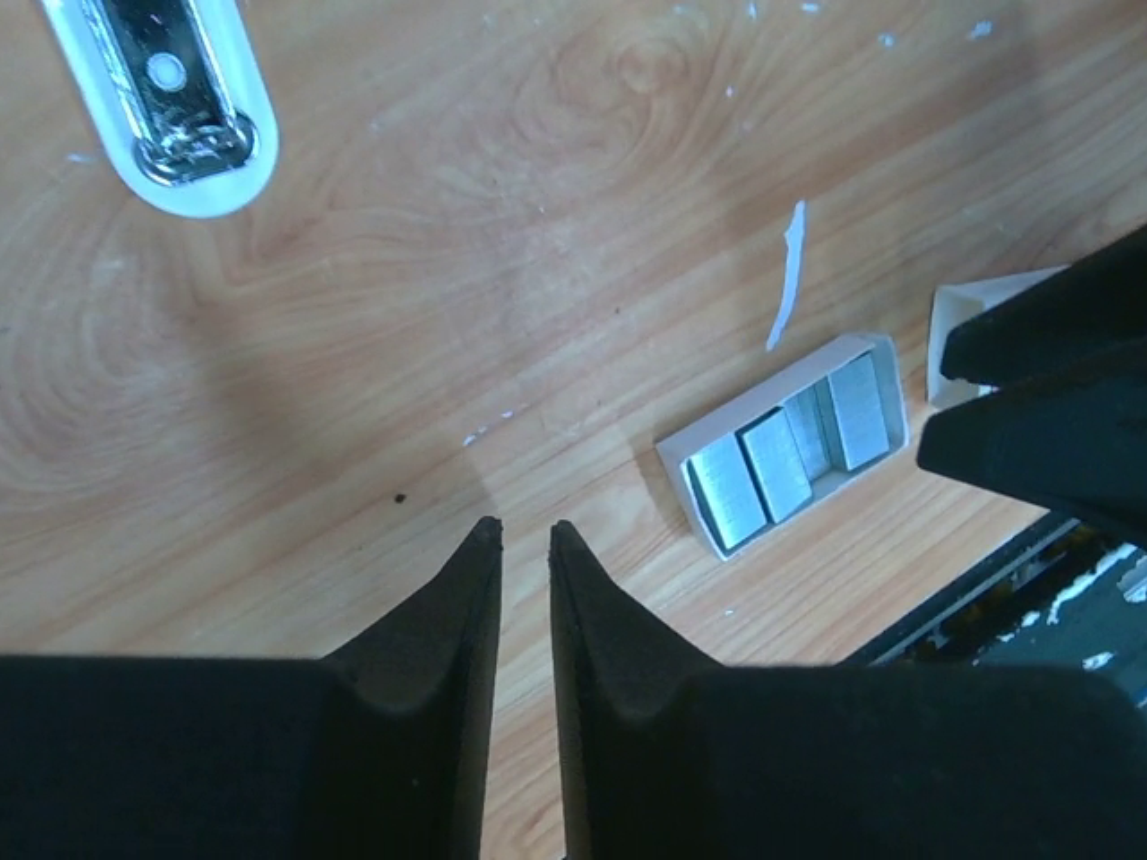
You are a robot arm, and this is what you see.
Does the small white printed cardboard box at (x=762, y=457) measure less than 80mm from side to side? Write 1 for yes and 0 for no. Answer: 1
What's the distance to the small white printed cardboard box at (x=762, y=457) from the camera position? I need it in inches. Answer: 6.8in
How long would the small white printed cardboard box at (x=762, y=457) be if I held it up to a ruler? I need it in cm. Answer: 6.0cm
